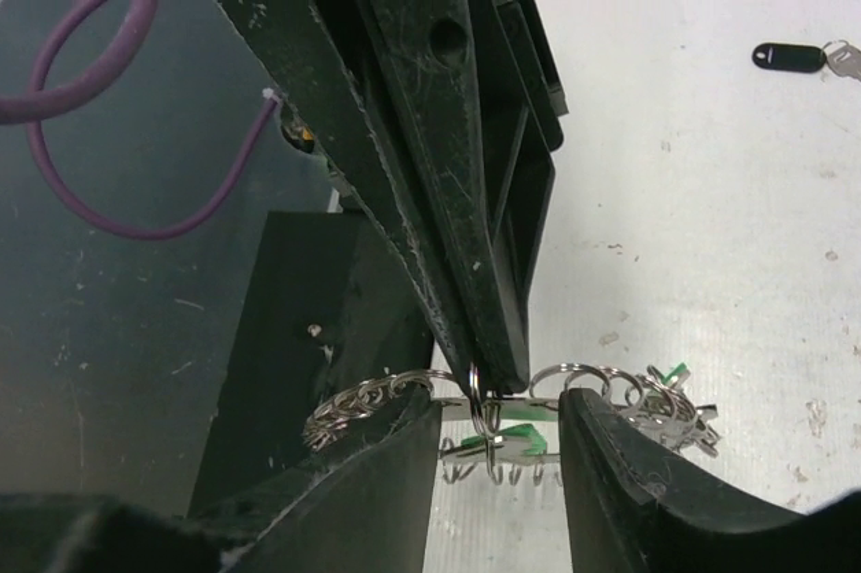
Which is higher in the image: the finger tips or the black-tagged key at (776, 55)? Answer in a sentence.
The black-tagged key at (776, 55) is higher in the image.
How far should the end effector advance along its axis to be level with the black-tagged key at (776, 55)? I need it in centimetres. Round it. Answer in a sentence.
The along-axis distance from the fingertips to the black-tagged key at (776, 55) works out to 33 cm.
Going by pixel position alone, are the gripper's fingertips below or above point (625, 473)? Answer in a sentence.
In the photo, the gripper's fingertips are above point (625, 473).
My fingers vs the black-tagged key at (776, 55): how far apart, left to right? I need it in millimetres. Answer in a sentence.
Seen from the wrist camera, the black-tagged key at (776, 55) is offset from the fingertips by 190 mm right.
